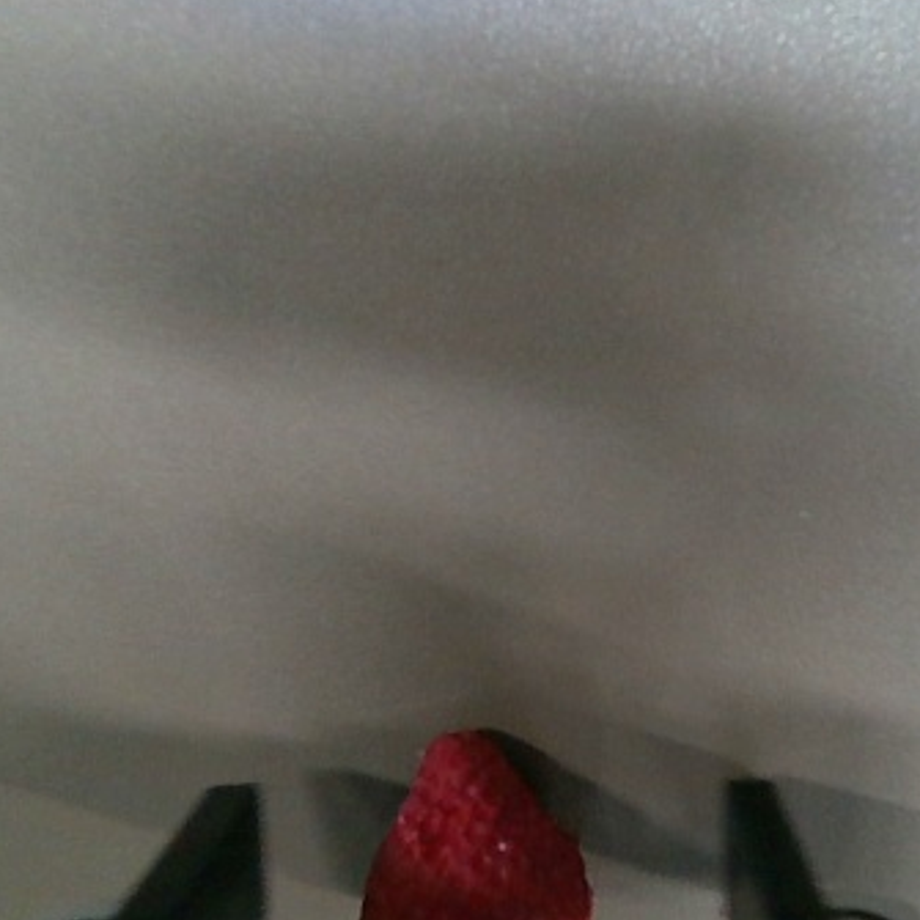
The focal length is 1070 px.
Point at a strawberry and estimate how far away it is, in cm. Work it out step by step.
Position in the image: (476, 899)
Opposite edges: (367, 889), (583, 866)
Size in the image = √((583 − 367)² + (889 − 866)²) = 217 px
Real size ≈ 3.0 cm
Distance = focal length × real size / size in the image = 1070 × 3.0 / 217 = 14.8 cm
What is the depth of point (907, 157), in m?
0.121
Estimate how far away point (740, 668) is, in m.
0.143
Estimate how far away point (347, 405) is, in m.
0.139
